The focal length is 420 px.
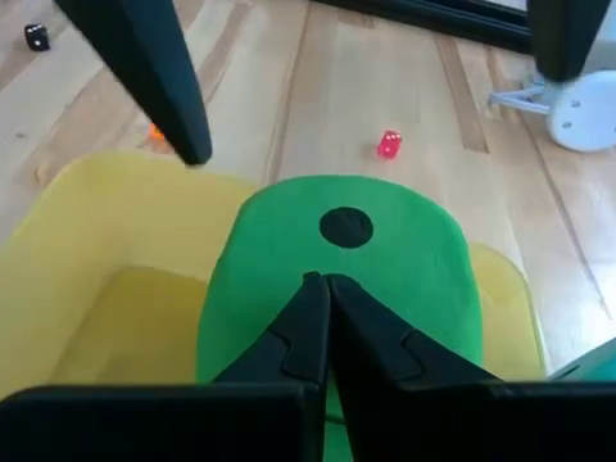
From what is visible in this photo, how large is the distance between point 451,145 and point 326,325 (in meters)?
0.290

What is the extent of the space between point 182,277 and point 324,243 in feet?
0.374

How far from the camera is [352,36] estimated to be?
1.347 ft

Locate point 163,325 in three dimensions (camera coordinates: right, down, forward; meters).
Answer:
(-0.067, 0.044, 0.193)

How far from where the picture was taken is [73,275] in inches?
7.77

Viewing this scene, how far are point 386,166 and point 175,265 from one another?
16.5 cm

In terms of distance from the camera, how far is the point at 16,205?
213 millimetres

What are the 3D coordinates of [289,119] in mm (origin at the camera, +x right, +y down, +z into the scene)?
(-14, -82, 309)

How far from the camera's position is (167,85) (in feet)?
0.283

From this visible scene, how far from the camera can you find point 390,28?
0.442 m

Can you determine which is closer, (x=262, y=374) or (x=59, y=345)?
(x=262, y=374)

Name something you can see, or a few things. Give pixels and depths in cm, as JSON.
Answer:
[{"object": "tiny red die", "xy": [389, 145], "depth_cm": 30.3}]

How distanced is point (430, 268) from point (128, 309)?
0.464 feet

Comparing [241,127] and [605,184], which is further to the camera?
[605,184]

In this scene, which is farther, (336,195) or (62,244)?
(62,244)

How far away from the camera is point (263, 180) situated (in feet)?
0.870

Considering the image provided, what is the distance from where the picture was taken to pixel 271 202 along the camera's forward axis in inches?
5.09

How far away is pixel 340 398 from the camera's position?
92mm
